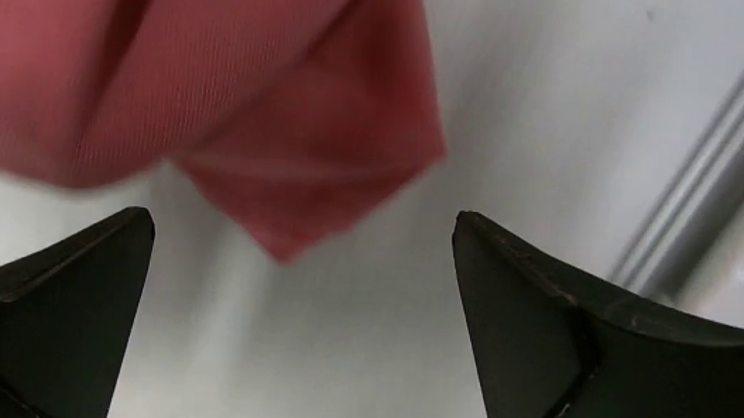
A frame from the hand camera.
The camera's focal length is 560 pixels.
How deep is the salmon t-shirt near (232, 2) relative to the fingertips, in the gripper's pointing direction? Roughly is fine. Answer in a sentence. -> The approach-axis offset between the TCP and the salmon t-shirt near (232, 2) is 3 centimeters.
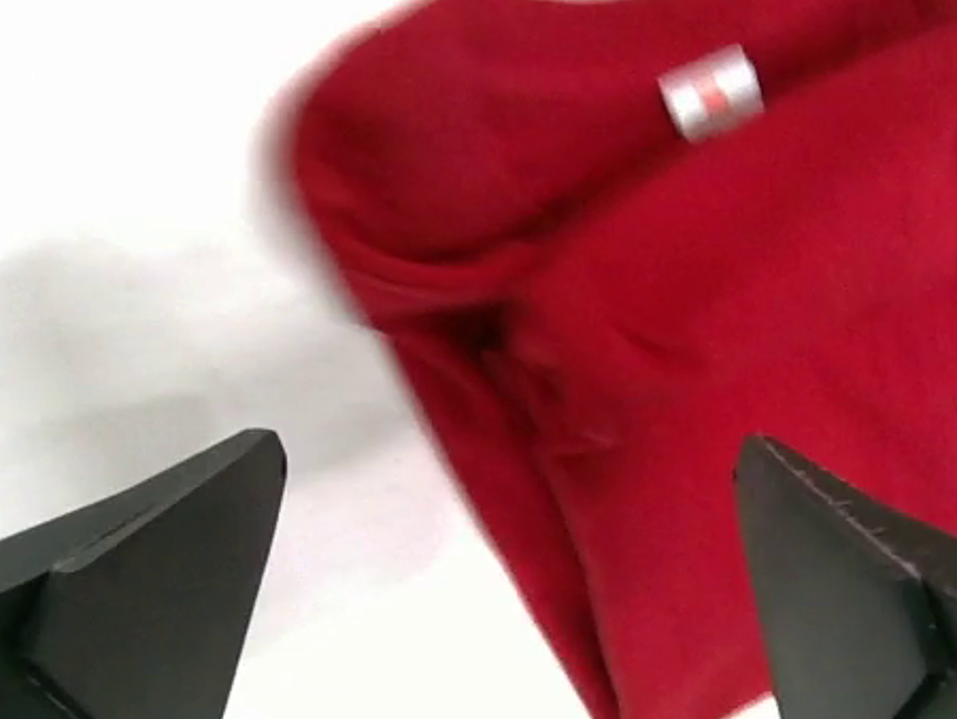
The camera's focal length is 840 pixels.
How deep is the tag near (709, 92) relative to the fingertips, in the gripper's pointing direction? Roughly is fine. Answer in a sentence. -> The approach-axis offset between the TCP and the tag near (709, 92) is 10 centimeters.
